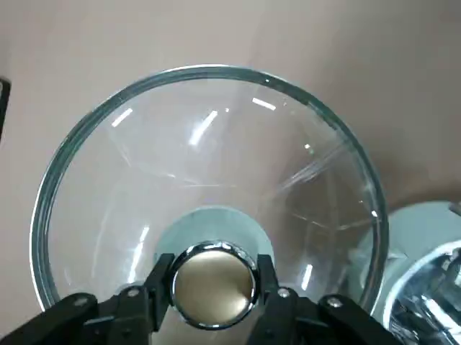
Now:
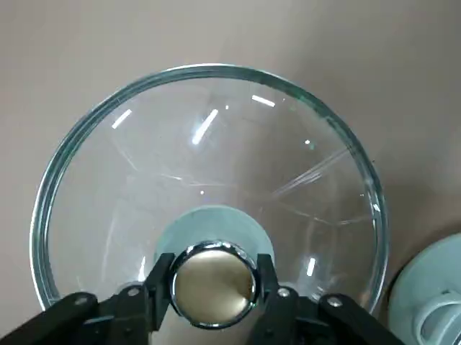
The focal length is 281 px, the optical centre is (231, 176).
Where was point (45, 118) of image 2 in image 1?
[52, 92]
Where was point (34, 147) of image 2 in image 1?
[42, 117]
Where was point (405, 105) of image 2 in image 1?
[369, 88]
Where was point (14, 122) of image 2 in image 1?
[26, 94]
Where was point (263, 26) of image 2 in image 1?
[244, 14]
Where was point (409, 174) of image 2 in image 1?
[371, 150]
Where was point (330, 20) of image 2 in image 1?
[303, 10]
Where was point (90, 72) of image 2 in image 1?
[92, 52]
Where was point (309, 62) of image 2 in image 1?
[284, 47]
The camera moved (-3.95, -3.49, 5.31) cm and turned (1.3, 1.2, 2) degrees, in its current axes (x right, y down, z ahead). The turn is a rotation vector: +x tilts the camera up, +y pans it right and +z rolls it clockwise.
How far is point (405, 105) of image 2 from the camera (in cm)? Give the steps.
Same point in image 1: (369, 88)
Lens distortion: small
With the camera's turn undone = (369, 88) rotated by (-1.3, -1.2, -2) degrees = (358, 91)
Shift in x = 358 - 405 = -47 px
Pixels from centre = 358 - 231 = 127 px
Depth = (focal length * move right - pixels from centre * move ahead) / shift = (281 * (-3.95) - 127 * 5.31) / (-47) = (-1109.95 - 674.37) / (-47) = -1784.32 / (-47) = 38.0 cm
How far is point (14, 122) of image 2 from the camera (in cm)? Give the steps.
Same point in image 1: (26, 94)
Lens distortion: small
With the camera's turn undone = (26, 94) rotated by (-1.3, -1.2, -2) degrees = (15, 107)
Shift in y = 107 - 122 = -15 px
Pixels from centre = 107 - 176 = -69 px
Depth = (focal length * move down - pixels from centre * move ahead) / shift = (281 * (-3.49) - (-69) * 5.31) / (-15) = (-980.69 - (-366.39)) / (-15) = -614.3 / (-15) = 41.0 cm
